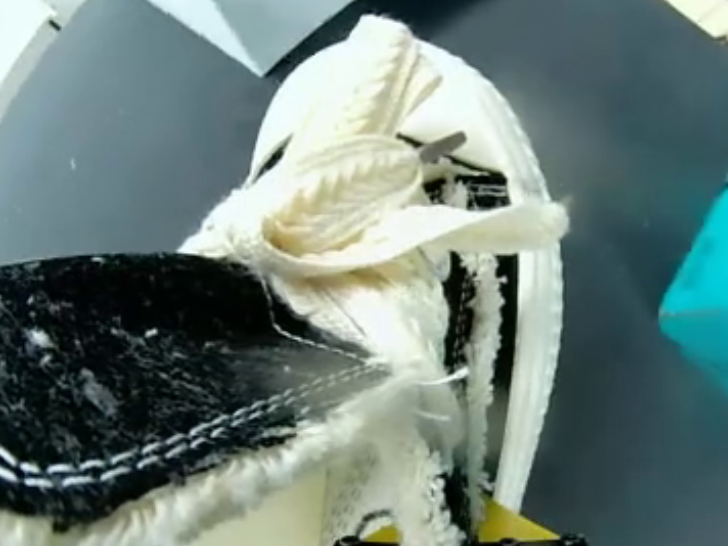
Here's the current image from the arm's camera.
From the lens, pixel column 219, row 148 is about 13.0 inches away.
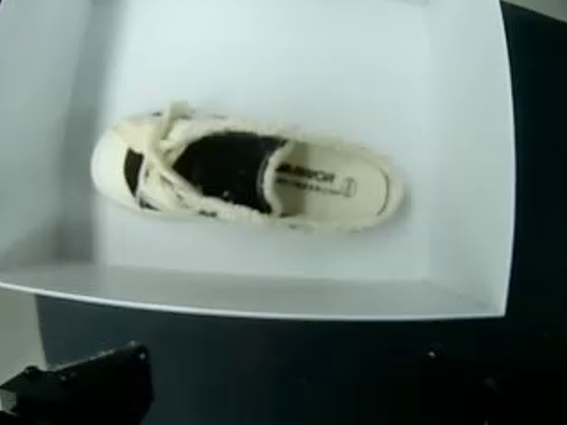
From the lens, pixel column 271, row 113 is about 13.6 inches away.
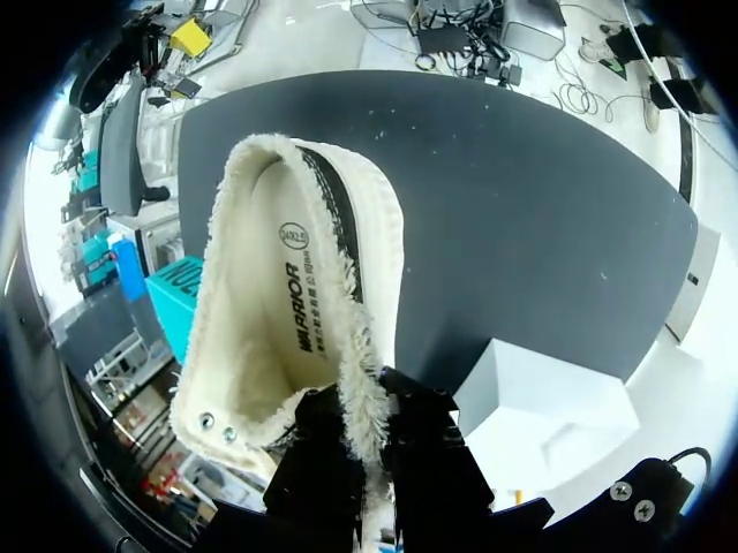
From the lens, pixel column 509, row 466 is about 15.8 inches away.
